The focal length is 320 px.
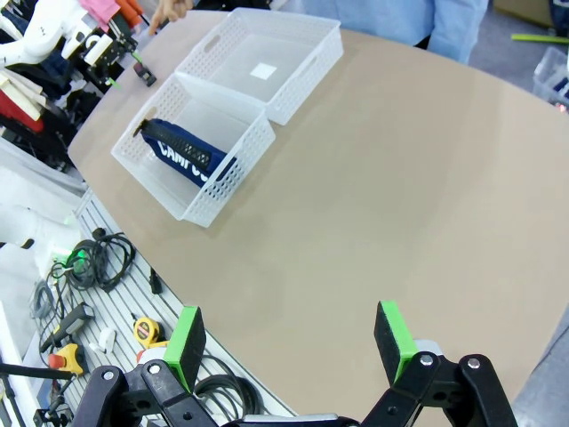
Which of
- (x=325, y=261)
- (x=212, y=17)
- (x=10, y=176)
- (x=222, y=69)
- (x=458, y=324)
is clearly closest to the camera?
(x=458, y=324)

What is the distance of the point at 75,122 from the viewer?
273.2cm

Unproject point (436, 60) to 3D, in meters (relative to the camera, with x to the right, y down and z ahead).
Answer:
(0.267, -0.280, 0.476)

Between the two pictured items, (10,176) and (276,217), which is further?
(10,176)

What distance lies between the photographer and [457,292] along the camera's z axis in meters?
0.355

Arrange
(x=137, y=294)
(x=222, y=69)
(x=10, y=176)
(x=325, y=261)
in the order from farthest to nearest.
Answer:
(x=10, y=176), (x=137, y=294), (x=222, y=69), (x=325, y=261)

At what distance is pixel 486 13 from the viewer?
1.519 metres

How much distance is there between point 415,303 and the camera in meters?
0.371

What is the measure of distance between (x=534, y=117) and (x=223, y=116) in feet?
1.829

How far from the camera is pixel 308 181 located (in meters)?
0.486

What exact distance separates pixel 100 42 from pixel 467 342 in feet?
2.900

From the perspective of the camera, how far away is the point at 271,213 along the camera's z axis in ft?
1.606

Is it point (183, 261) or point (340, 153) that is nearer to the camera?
point (340, 153)

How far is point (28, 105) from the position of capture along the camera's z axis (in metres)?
1.331

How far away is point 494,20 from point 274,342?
226.4 cm

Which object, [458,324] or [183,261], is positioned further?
[183,261]

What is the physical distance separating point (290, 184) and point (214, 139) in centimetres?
19.4

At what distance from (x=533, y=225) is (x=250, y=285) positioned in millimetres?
409

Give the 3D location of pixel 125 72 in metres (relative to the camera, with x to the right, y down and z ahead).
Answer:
(-0.503, -0.465, 0.865)

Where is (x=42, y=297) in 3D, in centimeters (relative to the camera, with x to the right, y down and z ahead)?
(-82.7, 26.5, 86.1)

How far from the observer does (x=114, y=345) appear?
68.4cm

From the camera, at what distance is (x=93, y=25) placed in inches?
23.30

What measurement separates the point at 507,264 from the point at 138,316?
2.426 feet
